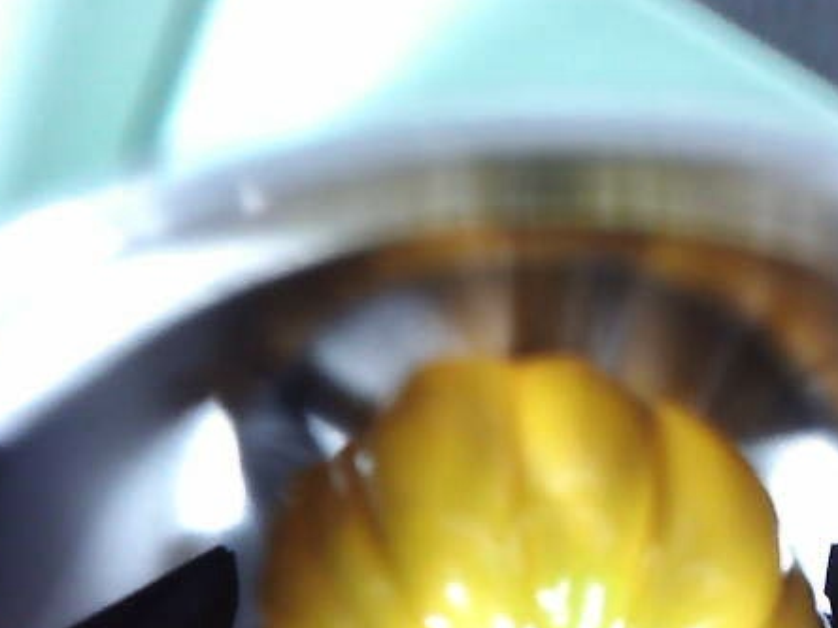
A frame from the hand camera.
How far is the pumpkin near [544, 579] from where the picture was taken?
approx. 9.5 centimeters
